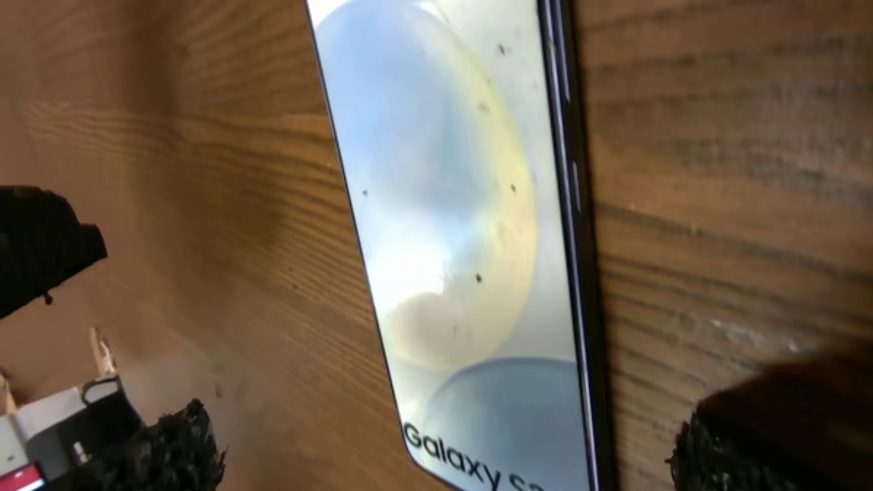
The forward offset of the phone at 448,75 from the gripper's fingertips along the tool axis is 3.6 cm.
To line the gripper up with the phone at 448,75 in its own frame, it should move 0.3 cm left and 6.5 cm up.
